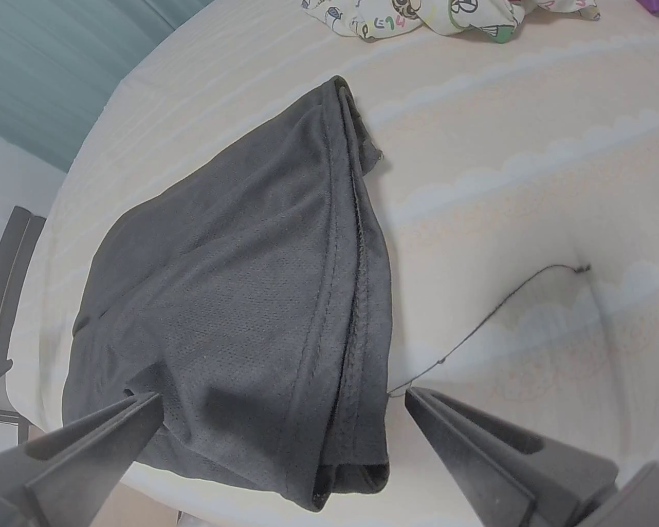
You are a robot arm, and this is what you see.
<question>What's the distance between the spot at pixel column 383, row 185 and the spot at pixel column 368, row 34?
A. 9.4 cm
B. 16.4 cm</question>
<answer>B.</answer>
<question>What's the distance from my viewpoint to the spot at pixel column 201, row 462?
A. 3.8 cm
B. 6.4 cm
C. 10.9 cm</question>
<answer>C.</answer>
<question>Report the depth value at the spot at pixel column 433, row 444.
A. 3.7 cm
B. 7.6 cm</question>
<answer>B.</answer>
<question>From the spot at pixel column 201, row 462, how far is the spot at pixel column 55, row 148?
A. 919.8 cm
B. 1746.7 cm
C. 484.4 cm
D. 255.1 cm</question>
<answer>D.</answer>
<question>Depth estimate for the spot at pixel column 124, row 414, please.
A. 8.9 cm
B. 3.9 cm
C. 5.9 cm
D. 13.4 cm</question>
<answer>C.</answer>
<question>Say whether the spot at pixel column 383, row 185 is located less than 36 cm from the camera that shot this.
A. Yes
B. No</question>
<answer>A.</answer>
